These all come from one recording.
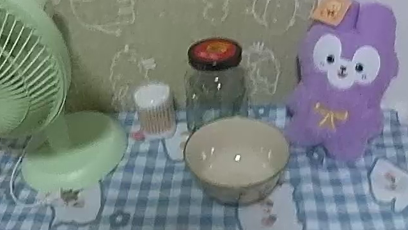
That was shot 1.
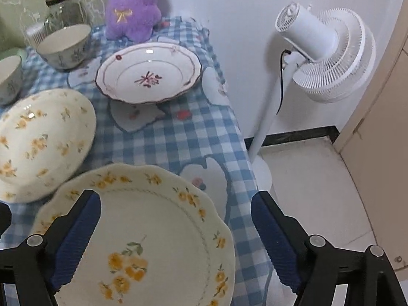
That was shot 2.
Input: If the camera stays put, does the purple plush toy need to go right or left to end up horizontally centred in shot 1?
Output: left
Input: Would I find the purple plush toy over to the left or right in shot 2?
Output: left
